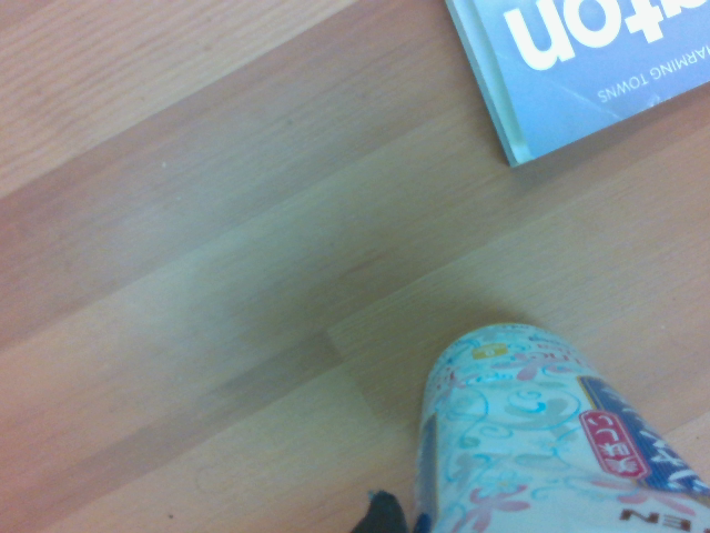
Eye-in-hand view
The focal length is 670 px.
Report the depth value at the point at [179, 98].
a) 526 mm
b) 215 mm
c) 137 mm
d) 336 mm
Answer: b) 215 mm
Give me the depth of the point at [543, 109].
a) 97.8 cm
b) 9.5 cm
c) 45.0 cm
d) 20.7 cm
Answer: d) 20.7 cm
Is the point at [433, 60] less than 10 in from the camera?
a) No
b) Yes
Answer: b) Yes
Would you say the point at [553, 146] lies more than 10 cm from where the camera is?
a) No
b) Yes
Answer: b) Yes
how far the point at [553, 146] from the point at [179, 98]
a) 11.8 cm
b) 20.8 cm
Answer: a) 11.8 cm
